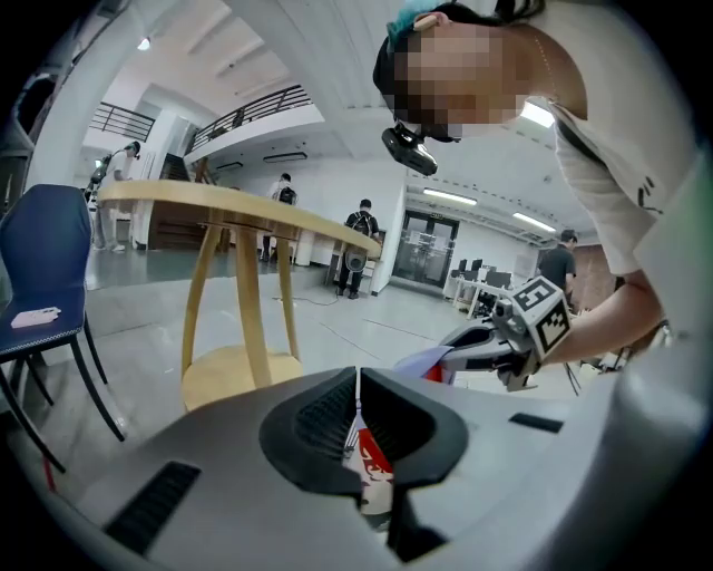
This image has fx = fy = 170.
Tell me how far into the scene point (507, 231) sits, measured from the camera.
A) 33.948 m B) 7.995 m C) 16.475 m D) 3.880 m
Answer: D) 3.880 m
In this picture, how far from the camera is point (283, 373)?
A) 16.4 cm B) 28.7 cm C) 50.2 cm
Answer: C) 50.2 cm
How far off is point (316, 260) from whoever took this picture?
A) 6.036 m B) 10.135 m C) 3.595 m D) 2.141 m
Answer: C) 3.595 m
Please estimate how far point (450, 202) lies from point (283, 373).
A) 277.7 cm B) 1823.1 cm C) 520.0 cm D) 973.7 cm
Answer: C) 520.0 cm
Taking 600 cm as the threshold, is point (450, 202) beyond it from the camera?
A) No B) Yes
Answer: A) No
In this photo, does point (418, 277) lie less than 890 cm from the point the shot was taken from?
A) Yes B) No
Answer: A) Yes
